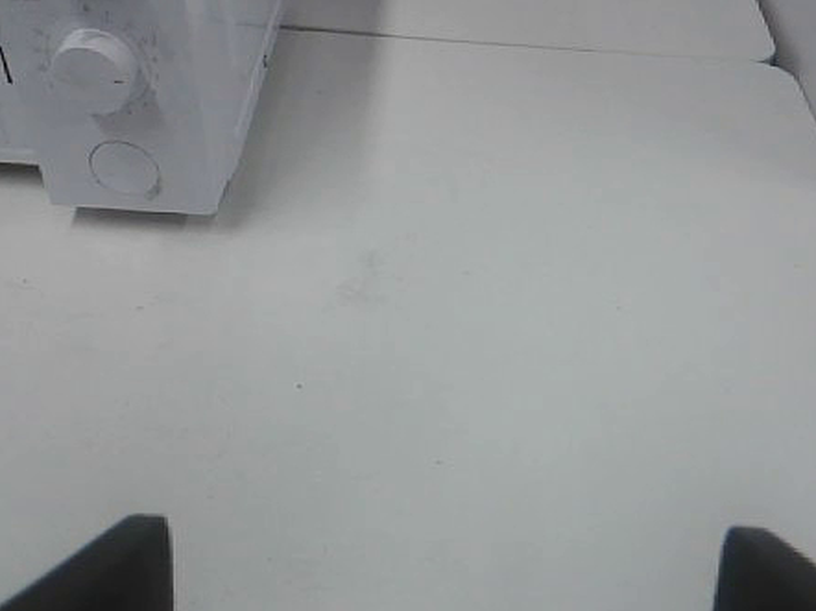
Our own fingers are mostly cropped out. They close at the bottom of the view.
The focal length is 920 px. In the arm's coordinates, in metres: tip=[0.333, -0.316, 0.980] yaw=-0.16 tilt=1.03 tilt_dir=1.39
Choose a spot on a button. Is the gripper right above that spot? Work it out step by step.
Button: at (124, 167)
Spot straight below the gripper: below the picture
Gap right in the picture ≈ -0.160 m
Gap up in the picture ≈ 0.335 m
Picture right, in the arm's axes = (cos(yaw), sin(yaw)) = (cos(-0.16), sin(-0.16)) = (0.987, -0.159)
Picture up, in the arm's axes = (-sin(yaw), cos(yaw)) = (0.159, 0.987)
Move = gap right × picture right + gap up × picture up = -0.160 × (0.987, -0.159) + 0.335 × (0.159, 0.987) = (-0.105, 0.356) m
New position = tip + move = (0.333, -0.316) + (-0.105, 0.356) = (0.228, 0.040) m
Distance to move = √((-0.105)² + 0.356²) = 0.371 m
Lined up (within 0.02 m)? 0.371 ≥ 0.02, so no
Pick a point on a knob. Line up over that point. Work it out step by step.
Knob: at (95, 71)
Spot straight below the gripper: below the picture
Gap right in the picture ≈ -0.158 m
Gap up in the picture ≈ 0.328 m
Picture right, in the arm's axes = (cos(yaw), sin(yaw)) = (cos(-0.16), sin(-0.16)) = (0.987, -0.159)
Picture up, in the arm's axes = (-sin(yaw), cos(yaw)) = (0.159, 0.987)
Move = gap right × picture right + gap up × picture up = -0.158 × (0.987, -0.159) + 0.328 × (0.159, 0.987) = (-0.104, 0.349) m
New position = tip + move = (0.333, -0.316) + (-0.104, 0.349) = (0.229, 0.033) m
Distance to move = √((-0.104)² + 0.349²) = 0.364 m
Lined up to begin with (within 0.02 m)? 0.364 ≥ 0.02, so no
